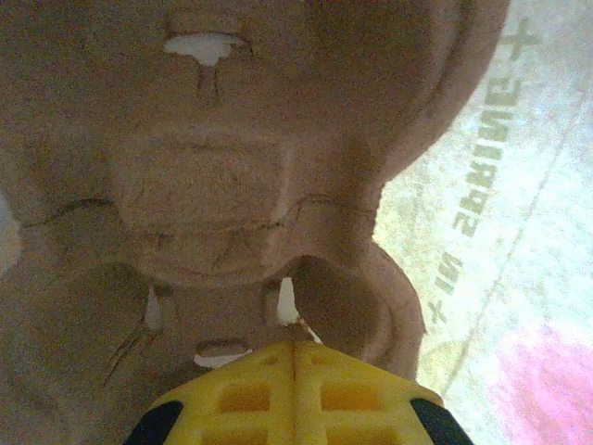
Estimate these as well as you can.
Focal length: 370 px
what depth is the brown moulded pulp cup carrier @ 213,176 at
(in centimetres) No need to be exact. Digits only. 7
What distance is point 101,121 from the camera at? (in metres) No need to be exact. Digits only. 0.07
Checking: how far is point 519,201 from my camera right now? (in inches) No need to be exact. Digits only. 5
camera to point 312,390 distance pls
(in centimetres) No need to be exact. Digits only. 7
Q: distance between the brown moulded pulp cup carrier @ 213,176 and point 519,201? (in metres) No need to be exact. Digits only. 0.12
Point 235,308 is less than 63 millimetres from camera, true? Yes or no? no
